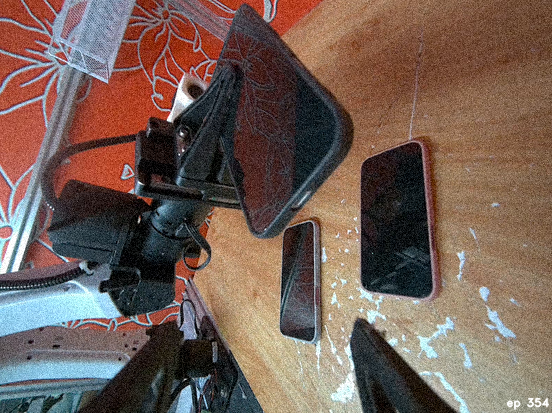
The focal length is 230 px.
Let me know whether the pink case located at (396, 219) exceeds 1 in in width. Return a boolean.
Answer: True
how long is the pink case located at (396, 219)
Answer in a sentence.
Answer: It comes to about 5.8 in.
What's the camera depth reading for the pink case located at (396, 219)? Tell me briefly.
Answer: 9.5 in or so.
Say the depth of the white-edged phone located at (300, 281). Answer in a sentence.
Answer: It's 13.0 in away.
